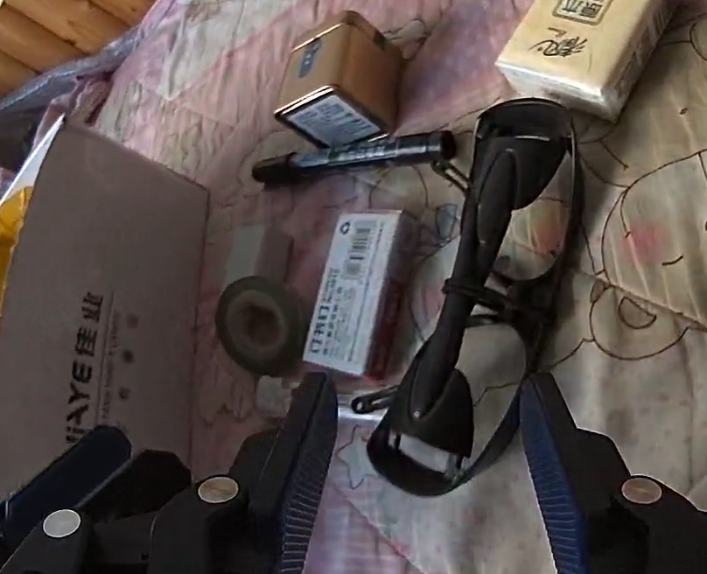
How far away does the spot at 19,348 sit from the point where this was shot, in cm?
23.3 cm
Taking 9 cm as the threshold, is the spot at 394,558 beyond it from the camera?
Yep
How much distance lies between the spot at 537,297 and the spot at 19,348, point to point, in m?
0.240 m
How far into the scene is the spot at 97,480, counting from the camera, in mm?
169 mm
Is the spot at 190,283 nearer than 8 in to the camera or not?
Nope
